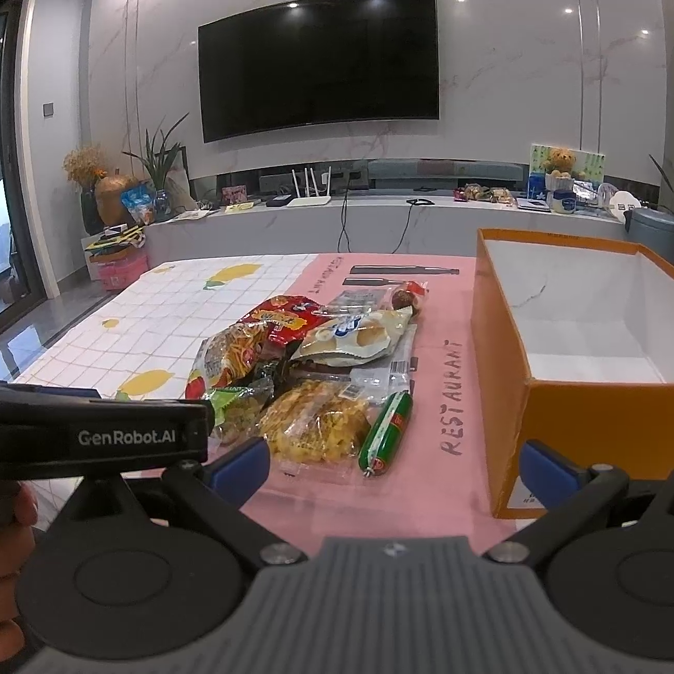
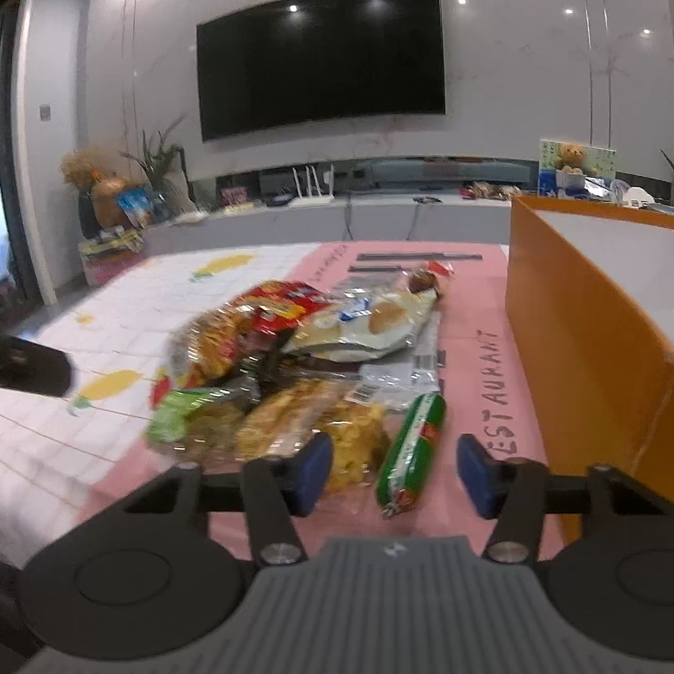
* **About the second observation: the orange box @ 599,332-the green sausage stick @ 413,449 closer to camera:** The orange box.
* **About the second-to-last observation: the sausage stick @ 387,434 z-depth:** 10.8 in.
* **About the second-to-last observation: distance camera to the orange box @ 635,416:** 6.9 in.
